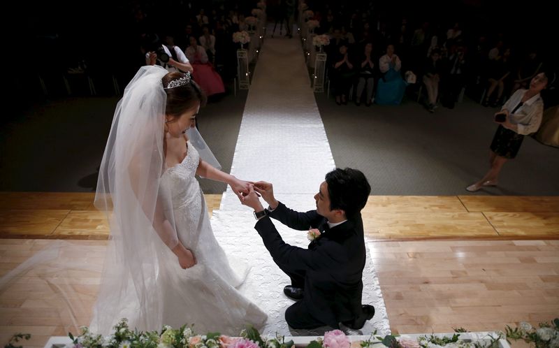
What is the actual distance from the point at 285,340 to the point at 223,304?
748 mm

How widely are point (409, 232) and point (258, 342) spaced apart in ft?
7.46

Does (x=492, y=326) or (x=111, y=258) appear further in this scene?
(x=492, y=326)

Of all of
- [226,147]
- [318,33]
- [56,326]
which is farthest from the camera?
[318,33]

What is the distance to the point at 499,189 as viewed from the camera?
414 cm

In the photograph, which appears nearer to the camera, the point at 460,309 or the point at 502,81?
the point at 460,309

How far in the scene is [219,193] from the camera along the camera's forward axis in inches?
151

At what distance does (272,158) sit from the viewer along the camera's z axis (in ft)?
14.9

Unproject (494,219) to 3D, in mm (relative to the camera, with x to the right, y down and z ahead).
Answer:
(2288, 487, 3400)

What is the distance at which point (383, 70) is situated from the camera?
6.41 m

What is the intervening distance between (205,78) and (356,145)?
10.6ft

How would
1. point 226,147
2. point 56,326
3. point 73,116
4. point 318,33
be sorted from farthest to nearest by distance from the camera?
point 318,33, point 73,116, point 226,147, point 56,326

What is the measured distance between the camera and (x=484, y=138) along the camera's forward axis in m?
5.45

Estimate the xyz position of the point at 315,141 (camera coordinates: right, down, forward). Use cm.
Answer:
(57, -52, 507)

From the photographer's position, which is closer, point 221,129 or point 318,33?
point 221,129

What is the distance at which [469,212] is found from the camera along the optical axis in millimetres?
3545

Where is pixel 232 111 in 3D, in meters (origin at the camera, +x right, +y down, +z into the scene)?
(-0.91, -1.20, 6.14)

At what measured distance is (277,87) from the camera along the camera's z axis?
7453 millimetres

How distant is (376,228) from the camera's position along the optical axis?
322 centimetres

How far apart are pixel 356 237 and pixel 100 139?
486cm

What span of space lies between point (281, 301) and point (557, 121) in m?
5.59

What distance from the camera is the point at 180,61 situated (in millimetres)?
3986

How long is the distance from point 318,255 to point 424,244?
1708 millimetres
